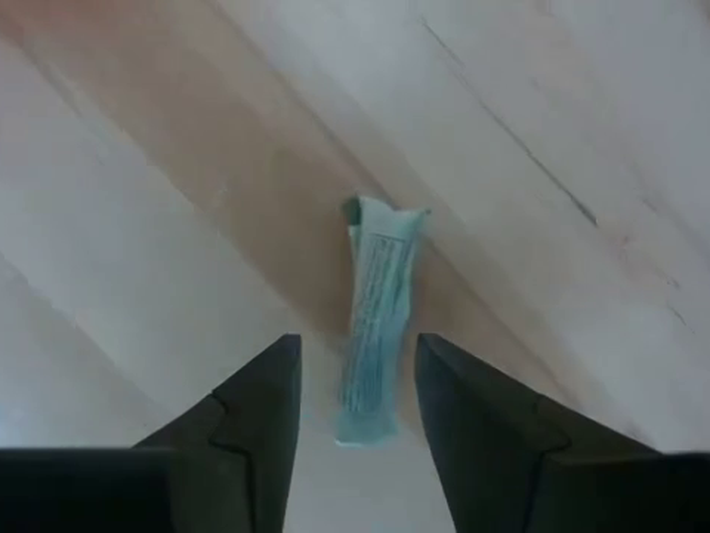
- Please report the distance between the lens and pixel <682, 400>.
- Looks like 12.8 centimeters.
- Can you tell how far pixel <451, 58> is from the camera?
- Pixel <451, 58> sits about 10.9 centimeters away.
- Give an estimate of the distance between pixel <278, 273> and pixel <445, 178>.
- Around 4.5 centimeters, point to point.
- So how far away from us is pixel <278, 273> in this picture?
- Pixel <278, 273> sits about 11.5 centimeters away.
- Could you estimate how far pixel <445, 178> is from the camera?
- Its depth is about 11.4 centimeters.
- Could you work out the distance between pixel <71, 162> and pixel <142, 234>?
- It's about 2.3 centimeters.
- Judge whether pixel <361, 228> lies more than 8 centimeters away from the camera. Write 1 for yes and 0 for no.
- 1
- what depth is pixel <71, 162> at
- Depth: 10.8 centimeters.
